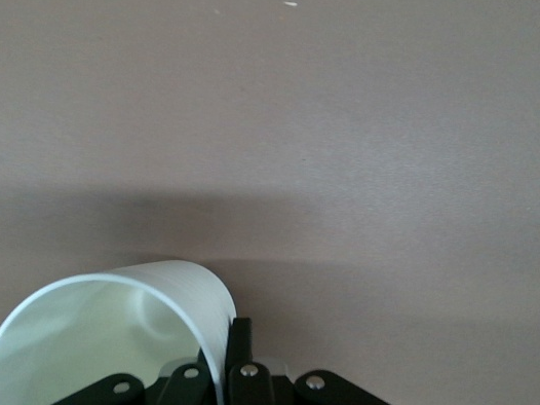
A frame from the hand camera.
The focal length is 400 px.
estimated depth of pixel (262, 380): 4.5 inches
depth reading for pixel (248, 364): 4.8 inches
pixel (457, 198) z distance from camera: 8.2 inches
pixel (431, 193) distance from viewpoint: 8.2 inches
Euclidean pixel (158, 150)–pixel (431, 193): 5.7 inches
